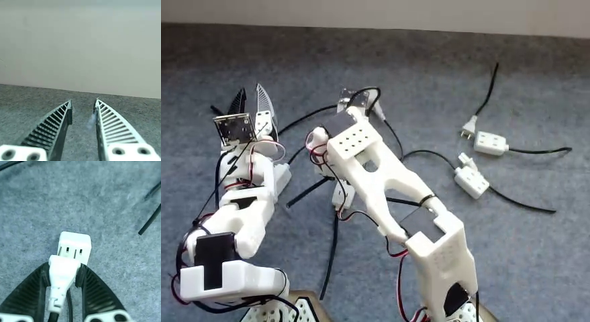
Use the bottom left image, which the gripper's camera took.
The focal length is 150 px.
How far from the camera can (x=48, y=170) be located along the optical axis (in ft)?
0.422

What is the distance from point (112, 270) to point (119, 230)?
0.157 ft

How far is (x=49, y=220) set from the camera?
145 mm

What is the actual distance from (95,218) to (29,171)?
0.072 meters

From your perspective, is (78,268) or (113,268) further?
(113,268)

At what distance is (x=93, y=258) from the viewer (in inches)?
6.42

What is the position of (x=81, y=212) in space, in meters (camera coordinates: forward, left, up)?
(0.143, -0.001, 0.028)

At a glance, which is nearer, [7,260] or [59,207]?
[59,207]

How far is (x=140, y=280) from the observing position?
0.576ft

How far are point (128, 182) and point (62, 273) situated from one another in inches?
3.80

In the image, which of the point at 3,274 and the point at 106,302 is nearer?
the point at 106,302

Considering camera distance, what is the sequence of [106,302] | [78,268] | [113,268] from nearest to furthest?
[106,302]
[78,268]
[113,268]

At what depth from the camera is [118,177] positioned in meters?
0.132

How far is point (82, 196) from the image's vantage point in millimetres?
138

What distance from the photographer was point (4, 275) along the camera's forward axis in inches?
6.68

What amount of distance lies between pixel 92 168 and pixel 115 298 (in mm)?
104

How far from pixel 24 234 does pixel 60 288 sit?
7.2 centimetres

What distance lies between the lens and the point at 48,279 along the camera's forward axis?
0.370ft

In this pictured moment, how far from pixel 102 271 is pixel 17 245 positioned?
95 millimetres

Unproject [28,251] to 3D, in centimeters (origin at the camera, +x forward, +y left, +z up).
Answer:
(15.8, 5.5, -1.1)

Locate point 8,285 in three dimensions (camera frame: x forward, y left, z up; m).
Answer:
(0.175, 0.085, -0.052)

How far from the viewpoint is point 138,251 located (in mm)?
161

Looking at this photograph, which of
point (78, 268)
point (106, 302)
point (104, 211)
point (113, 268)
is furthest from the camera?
point (113, 268)
